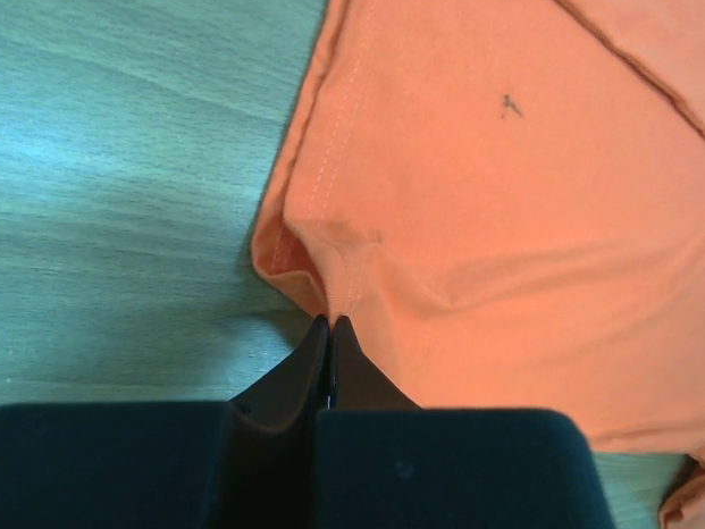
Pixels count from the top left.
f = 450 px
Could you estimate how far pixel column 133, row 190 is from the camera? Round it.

15 cm

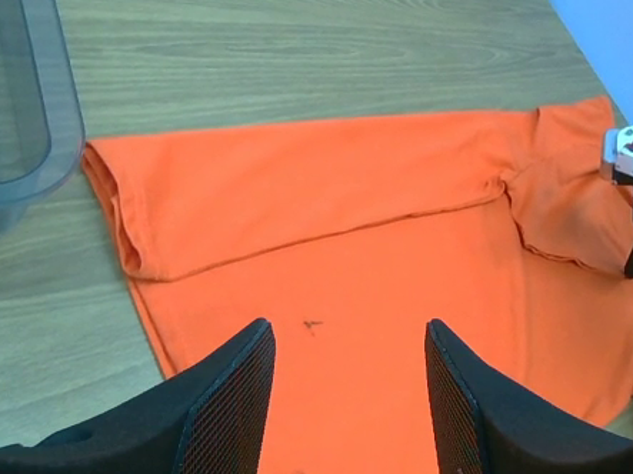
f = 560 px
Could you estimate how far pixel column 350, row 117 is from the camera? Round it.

50 cm

